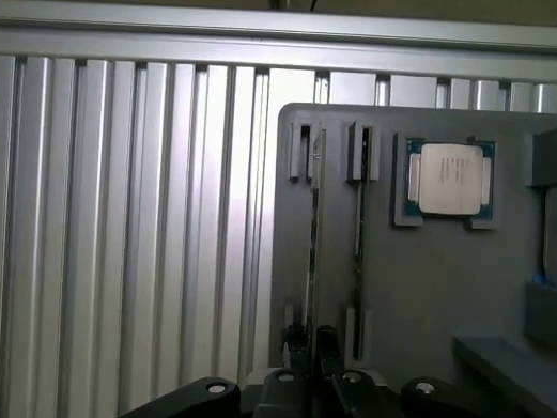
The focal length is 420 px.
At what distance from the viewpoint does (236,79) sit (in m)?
0.276

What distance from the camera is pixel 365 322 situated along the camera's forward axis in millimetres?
241

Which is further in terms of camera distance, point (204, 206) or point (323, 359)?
point (204, 206)

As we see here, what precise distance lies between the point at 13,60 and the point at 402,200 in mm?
266

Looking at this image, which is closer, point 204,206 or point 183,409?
point 183,409

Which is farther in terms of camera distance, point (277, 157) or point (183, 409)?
point (277, 157)

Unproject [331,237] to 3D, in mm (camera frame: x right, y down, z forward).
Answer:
(33, 18, 262)

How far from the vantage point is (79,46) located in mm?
275

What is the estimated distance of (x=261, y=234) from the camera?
27.2cm

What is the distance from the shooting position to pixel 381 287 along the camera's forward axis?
26.2 centimetres

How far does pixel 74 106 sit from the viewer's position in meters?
0.277

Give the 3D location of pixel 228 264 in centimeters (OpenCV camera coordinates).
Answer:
(-3.3, 3.6, 27.2)

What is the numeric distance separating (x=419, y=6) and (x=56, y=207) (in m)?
1.111

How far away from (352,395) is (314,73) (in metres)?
0.222

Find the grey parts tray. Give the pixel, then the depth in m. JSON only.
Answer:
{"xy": [426, 278], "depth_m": 0.262}

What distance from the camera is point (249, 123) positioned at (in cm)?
27.5

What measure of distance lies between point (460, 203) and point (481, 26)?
0.121 m

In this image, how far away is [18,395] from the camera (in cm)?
26.8
